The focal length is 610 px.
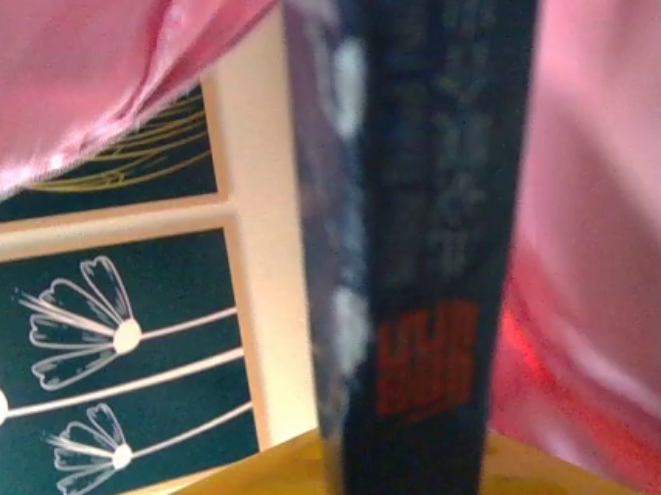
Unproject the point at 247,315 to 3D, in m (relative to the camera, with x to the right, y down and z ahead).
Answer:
(-0.104, 0.086, 0.793)

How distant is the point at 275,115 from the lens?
769 mm

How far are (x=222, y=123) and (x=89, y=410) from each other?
377 mm

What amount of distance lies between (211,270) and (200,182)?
0.11m

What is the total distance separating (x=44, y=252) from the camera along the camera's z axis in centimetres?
73.6

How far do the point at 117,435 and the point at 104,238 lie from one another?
238mm

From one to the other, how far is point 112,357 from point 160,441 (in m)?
0.12

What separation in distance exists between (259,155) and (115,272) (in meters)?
0.22

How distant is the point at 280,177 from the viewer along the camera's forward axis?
2.548ft

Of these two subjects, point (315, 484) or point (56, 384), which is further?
point (56, 384)

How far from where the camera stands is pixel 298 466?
7.6cm

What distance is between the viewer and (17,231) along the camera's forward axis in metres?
0.73

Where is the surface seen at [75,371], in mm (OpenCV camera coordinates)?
(-298, 145, 747)

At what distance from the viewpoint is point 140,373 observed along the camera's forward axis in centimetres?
77.1

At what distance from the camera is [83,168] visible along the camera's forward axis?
740mm

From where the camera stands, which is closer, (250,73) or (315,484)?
(315,484)

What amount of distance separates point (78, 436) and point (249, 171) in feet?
1.22

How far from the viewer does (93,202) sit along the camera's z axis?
0.74 meters

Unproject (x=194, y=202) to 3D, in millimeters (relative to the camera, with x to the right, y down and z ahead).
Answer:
(-165, -56, 767)

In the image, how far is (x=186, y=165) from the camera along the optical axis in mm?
762
